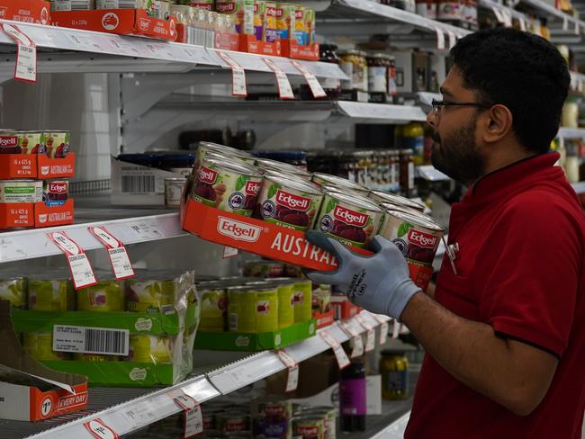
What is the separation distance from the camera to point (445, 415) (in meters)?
2.28

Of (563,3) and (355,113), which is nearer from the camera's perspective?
(355,113)

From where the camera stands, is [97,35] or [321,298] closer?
[97,35]

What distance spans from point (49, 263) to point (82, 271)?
128 cm

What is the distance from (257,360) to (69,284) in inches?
25.4

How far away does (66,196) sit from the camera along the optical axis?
2232 mm

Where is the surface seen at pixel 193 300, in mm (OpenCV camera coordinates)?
(-257, 211, 2740)

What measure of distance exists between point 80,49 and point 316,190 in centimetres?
60

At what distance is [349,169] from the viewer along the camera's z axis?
3.79 meters

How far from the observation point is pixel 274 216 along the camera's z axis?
2328mm

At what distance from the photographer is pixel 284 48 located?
3.15m

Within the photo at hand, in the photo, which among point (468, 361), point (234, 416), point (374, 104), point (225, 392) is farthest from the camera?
point (374, 104)

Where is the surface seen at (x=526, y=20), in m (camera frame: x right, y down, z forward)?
(1.37, -1.16, 6.17)

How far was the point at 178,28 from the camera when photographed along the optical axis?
2.60 metres

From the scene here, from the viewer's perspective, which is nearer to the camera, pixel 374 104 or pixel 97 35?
pixel 97 35

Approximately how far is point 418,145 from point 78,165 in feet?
6.28

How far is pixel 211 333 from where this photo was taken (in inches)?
120

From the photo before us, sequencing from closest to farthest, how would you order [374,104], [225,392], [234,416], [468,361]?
[468,361] < [225,392] < [234,416] < [374,104]

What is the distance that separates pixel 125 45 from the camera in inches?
89.1

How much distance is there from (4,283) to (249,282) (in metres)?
0.89

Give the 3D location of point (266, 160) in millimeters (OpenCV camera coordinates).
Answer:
(-64, -148, 2656)

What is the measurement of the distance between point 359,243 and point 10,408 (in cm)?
81

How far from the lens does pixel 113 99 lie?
3.61 metres
